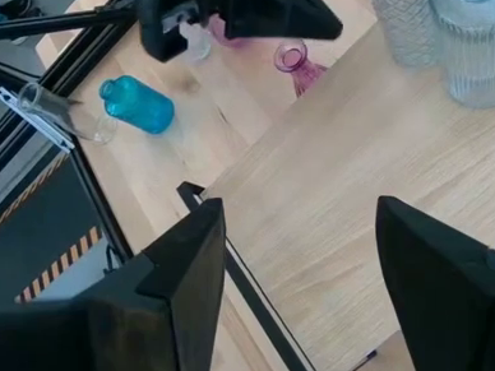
The Euclidean distance from the gripper fingertips to the pink vase seen at x=294, y=64 is 31 cm.
